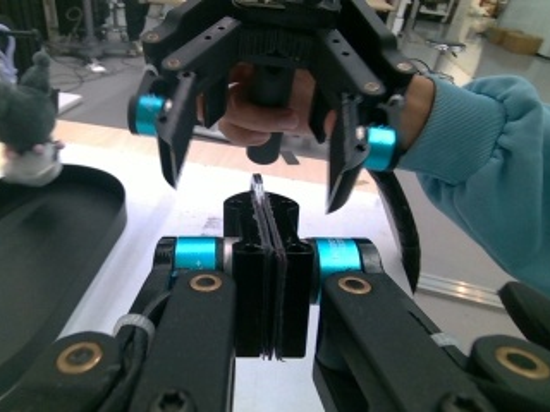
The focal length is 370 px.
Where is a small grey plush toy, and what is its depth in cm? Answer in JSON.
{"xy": [18, 103], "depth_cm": 35.4}
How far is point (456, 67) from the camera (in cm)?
329.0
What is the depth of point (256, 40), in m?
0.181
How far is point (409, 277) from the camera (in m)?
0.372
